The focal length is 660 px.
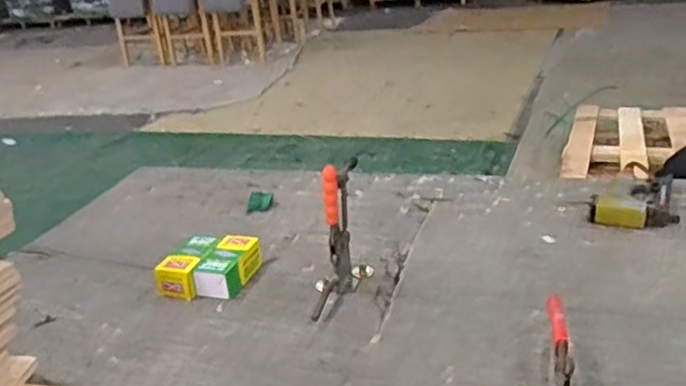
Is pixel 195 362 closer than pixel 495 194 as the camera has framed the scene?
Yes

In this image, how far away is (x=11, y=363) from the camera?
0.871 meters

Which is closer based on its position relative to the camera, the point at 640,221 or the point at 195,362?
the point at 195,362

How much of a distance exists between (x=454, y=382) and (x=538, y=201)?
541 millimetres

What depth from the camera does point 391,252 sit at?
3.768ft

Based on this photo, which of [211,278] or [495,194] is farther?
[495,194]

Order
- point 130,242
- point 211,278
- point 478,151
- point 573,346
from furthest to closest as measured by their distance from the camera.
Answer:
point 478,151 > point 130,242 > point 211,278 > point 573,346

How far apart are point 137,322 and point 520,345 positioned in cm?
57.3

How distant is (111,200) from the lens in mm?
1472

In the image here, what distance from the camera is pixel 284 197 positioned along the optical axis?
4.600 ft

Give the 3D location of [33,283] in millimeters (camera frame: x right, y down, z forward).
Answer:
(-542, 158, 1158)

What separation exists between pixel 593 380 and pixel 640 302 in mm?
191

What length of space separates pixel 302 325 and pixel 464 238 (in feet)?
1.166

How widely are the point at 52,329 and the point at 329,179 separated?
1.623 feet

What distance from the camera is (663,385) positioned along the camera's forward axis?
2.593 ft

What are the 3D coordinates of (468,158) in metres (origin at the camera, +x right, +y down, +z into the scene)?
(0.545, -0.149, 2.879)

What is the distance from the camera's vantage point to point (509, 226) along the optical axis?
118.6 centimetres

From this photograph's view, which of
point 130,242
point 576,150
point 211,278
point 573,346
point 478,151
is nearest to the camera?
point 573,346

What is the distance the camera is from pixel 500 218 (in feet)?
4.000

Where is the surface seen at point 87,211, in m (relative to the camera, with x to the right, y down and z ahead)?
(-0.556, 0.041, 1.439)

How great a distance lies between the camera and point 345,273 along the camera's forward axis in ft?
3.522

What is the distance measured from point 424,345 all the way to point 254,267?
343mm

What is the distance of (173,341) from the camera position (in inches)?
38.38
